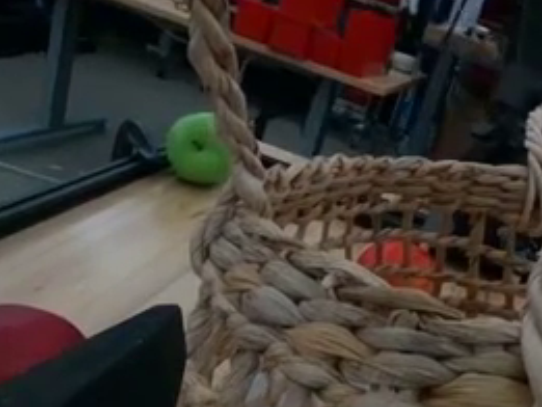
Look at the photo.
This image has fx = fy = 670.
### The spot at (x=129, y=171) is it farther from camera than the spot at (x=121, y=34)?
No.

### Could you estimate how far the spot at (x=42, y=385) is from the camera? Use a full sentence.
The camera sees the spot at (x=42, y=385) at a depth of 0.08 metres.

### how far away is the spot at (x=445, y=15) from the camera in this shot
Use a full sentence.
From the viewpoint of this photo, the spot at (x=445, y=15) is 2.41 metres away.

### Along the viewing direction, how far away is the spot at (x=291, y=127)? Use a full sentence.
Along the camera's viewing axis, the spot at (x=291, y=127) is 3.56 metres out.

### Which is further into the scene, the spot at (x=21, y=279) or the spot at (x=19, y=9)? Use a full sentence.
Looking at the spot at (x=21, y=279) and the spot at (x=19, y=9), the one further back is the spot at (x=19, y=9).

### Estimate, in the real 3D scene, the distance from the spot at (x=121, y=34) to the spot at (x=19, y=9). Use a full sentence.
From the spot at (x=121, y=34) to the spot at (x=19, y=9) it is 0.72 metres.

